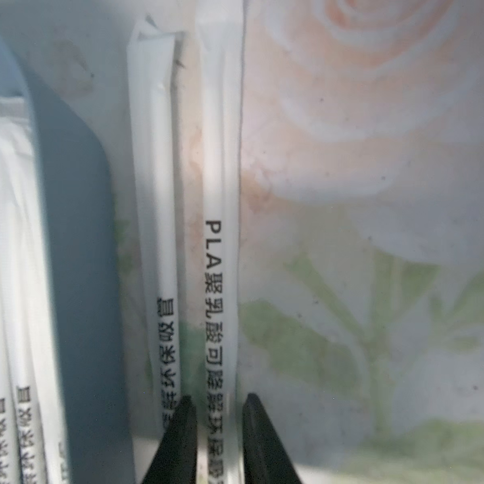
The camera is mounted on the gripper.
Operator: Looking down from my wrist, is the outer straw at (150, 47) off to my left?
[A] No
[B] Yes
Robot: [B]
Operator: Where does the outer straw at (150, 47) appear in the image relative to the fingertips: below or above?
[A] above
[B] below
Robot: [A]
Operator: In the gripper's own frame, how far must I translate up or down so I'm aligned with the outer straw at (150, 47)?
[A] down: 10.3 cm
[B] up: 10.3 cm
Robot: [B]
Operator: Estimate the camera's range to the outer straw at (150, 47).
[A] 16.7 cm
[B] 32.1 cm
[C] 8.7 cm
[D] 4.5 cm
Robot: [C]
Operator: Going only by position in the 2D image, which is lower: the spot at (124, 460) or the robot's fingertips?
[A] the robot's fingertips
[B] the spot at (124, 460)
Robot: [B]
